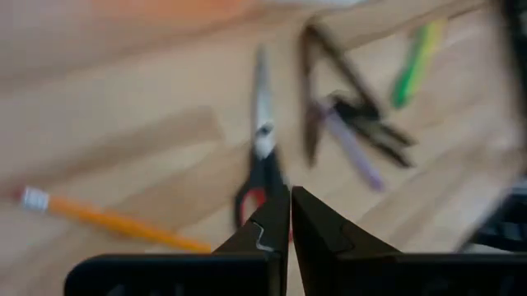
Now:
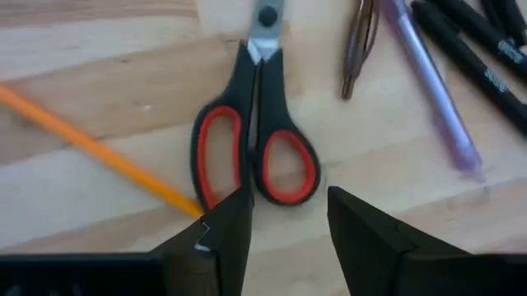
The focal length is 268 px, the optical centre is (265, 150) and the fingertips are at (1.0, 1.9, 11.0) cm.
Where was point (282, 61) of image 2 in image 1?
[275, 153]
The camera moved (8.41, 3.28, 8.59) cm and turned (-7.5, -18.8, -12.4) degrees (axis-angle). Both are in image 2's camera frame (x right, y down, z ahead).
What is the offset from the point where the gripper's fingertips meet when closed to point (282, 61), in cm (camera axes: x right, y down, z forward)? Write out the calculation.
Same point in image 1: (275, 153)
Lens distortion: small
With the camera's turn undone = (275, 153) rotated by (7.5, 18.8, 12.4) degrees = (370, 129)
Parallax in x = 370 - 282 = 88 px
Pixels from centre = 370 - 265 = 105 px
Depth = (focal length * move right - pixels from centre * move ahead) / parallax = (268 * 8.41 - 105 * 8.59) / 88 = (2253.88 - 901.95) / 88 = 1351.93 / 88 = 15.4 cm
Right of the camera = (x - centre x) * depth / focal length = (282 - 265) * 15.4 / 268 = 1.0 cm
Down from the camera = (y - centre y) * depth / focal length = (61 - 150) * 15.4 / 268 = -5.1 cm
From the fingertips = (right, down, depth) - fingertips = (1.0, -5.1, 15.4) - (1.0, 1.9, 11.0) = (0.0, -7.0, 4.4) cm
Between the fingers? no
